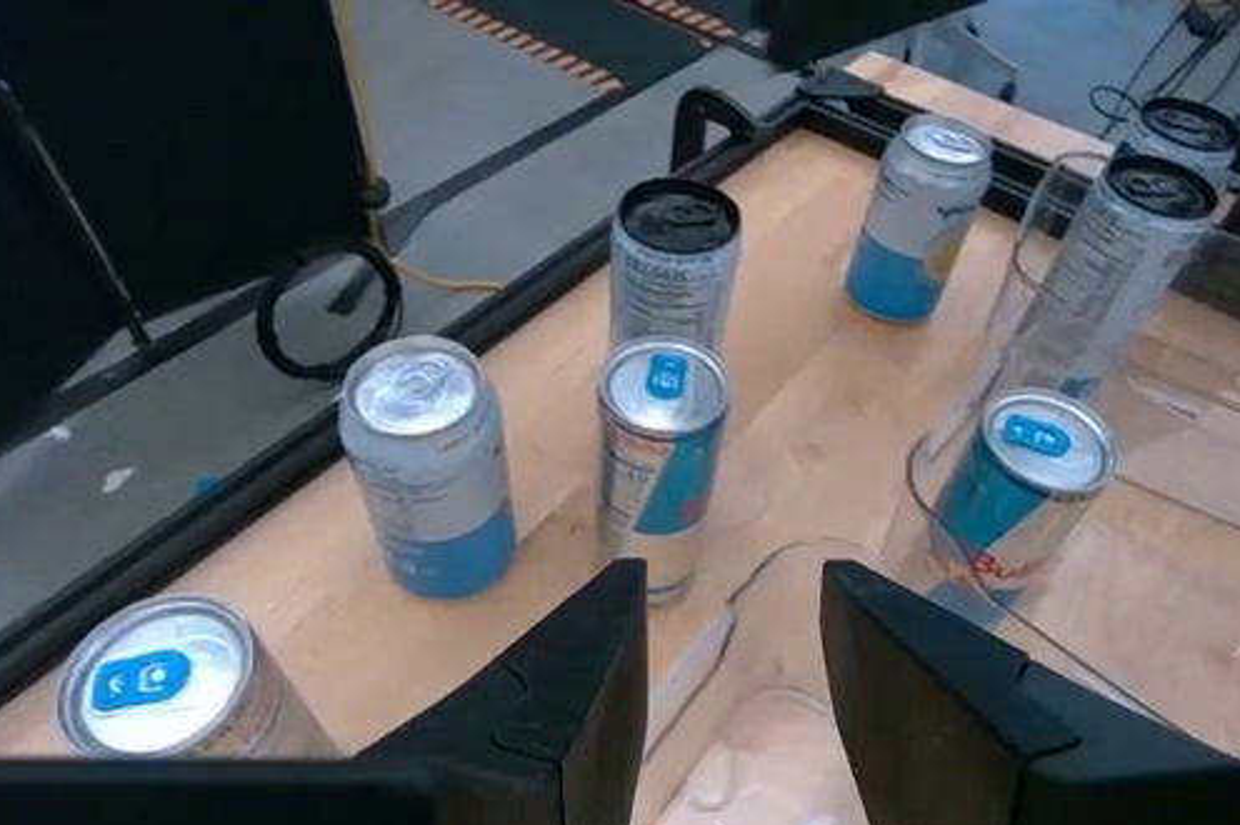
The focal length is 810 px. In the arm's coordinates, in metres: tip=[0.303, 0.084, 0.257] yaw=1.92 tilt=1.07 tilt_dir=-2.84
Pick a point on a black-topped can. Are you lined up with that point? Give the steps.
Black-topped can: at (676, 223)
Going straight down, the gripper lands: below the picture
Offset right in the picture ≈ -0.001 m
Offset up in the picture ≈ 0.249 m
Picture right, in the arm's axes = (cos(yaw), sin(yaw)) = (cos(1.92), sin(1.92)) = (-0.342, 0.940)
Picture up, in the arm's axes = (-sin(yaw), cos(yaw)) = (-0.940, -0.342)
Move = offset right · picture right + offset up · picture up = -0.001 · (-0.342, 0.940) + 0.249 · (-0.940, -0.342) = (-0.234, -0.086) m
Target = tip + move = (0.303, 0.084) + (-0.234, -0.086) = (0.069, -0.002) m
Length of the move = √((-0.234)² + (-0.086)²) = 0.249 m
Lined up (within 0.02 m)? 0.249 ≥ 0.02, so no
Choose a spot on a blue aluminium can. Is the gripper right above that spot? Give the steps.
Blue aluminium can: at (936, 153)
Going straight down, the gripper lands: below the picture
Offset right in the picture ≈ 0.154 m
Offset up in the picture ≈ 0.387 m
Picture right, in the arm's axes = (cos(yaw), sin(yaw)) = (cos(1.92), sin(1.92)) = (-0.342, 0.940)
Picture up, in the arm's axes = (-sin(yaw), cos(yaw)) = (-0.940, -0.342)
Move = offset right · picture right + offset up · picture up = 0.154 · (-0.342, 0.940) + 0.387 · (-0.940, -0.342) = (-0.416, 0.012) m
Target = tip + move = (0.303, 0.084) + (-0.416, 0.012) = (-0.113, 0.096) m
Length of the move = √((-0.416)² + 0.012²) = 0.416 m
Lined up (within 0.02 m)? 0.416 ≥ 0.02, so no
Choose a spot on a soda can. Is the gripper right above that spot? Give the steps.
Soda can: at (421, 408)
Going straight down, the gripper lands: below the picture
Offset right in the picture ≈ -0.097 m
Offset up in the picture ≈ 0.163 m
Picture right, in the arm's axes = (cos(yaw), sin(yaw)) = (cos(1.92), sin(1.92)) = (-0.342, 0.940)
Picture up, in the arm's axes = (-sin(yaw), cos(yaw)) = (-0.940, -0.342)
Move = offset right · picture right + offset up · picture up = -0.097 · (-0.342, 0.940) + 0.163 · (-0.940, -0.342) = (-0.120, -0.147) m
Target = tip + move = (0.303, 0.084) + (-0.120, -0.147) = (0.183, -0.063) m
Length of the move = √((-0.120)² + (-0.147)²) = 0.190 m
Lined up (within 0.02 m)? 0.190 ≥ 0.02, so no
